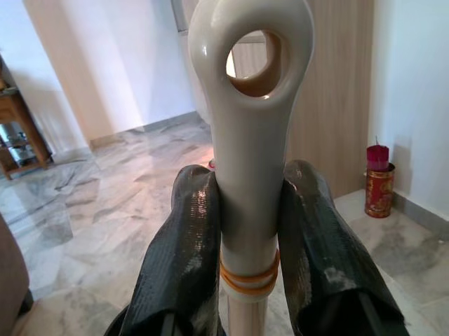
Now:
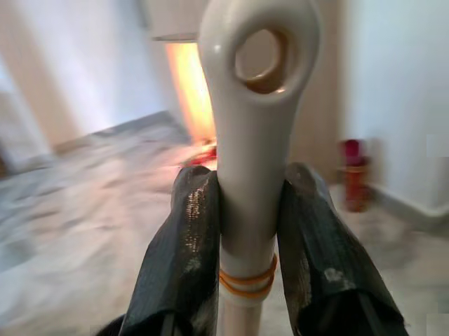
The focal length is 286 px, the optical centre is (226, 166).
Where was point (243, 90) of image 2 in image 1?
moved
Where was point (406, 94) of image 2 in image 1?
[432, 102]
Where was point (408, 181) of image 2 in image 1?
[431, 189]
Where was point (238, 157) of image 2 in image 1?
moved
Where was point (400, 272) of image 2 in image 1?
[419, 277]
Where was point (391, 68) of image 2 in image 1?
[418, 76]
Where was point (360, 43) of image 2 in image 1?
[389, 52]
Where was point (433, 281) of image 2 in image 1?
out of view
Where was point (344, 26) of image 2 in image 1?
[373, 35]
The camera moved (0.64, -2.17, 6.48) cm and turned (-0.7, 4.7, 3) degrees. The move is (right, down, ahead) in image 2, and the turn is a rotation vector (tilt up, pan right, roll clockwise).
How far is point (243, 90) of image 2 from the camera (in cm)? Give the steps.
In image 1: it moved, so can't triangulate
Estimated depth ≈ 6.4 cm
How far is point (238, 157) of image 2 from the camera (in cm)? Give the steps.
In image 1: it moved, so can't triangulate
Estimated depth ≈ 7.4 cm
